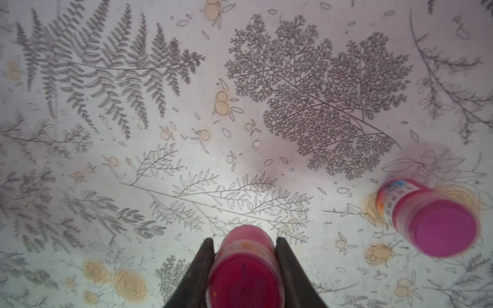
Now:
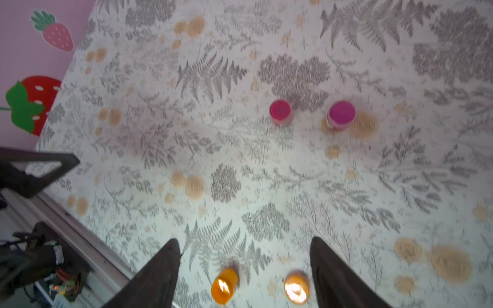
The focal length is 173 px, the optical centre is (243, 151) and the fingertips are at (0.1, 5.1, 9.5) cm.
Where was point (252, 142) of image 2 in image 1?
[226, 225]
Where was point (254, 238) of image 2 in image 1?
out of view
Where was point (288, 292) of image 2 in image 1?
out of view
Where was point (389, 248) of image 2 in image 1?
out of view
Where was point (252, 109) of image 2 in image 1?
[220, 160]
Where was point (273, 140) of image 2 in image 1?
[267, 224]
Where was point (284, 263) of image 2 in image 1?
out of view
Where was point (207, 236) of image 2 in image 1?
out of view
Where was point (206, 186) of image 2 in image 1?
[151, 287]
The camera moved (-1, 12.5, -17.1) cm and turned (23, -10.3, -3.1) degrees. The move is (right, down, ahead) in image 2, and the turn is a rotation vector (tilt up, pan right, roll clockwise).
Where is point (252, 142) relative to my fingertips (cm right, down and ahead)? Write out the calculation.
In image 1: (226, 225)
Lens distortion: small
With the camera's turn undone = (226, 225) rotated by (-23, 10.3, 3.1) degrees = (250, 330)
Parallax in y = 330 - 142 = 188 px
Pixels from centre = 330 - 151 = 179 px
Depth = (focal length · move down - pixels from centre · move ahead) / parallax = (173 · 12.5 - 179 · (-17.1)) / 188 = (2162.5 - (-3060.9)) / 188 = 5223.4 / 188 = 27.8 cm
Right of the camera ≈ 1.4 cm
Down from the camera ≈ -1.3 cm
Offset = (right, down, depth) - fingertips = (1.4, -1.3, 27.8) - (0.1, 5.1, 9.5) = (1.3, -6.4, 18.3) cm
Is that point where the fingertips would close? no
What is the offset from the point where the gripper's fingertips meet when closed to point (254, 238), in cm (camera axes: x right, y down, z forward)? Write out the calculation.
In image 1: out of view, so can't triangulate
Depth ≈ 26.9 cm
Right of the camera ≈ 1.7 cm
Down from the camera ≈ 12.6 cm
Offset = (right, down, depth) - fingertips = (1.7, 12.6, 26.9) - (0.1, 5.1, 9.5) = (1.6, 7.5, 17.4) cm
Is that point where the fingertips would close? no
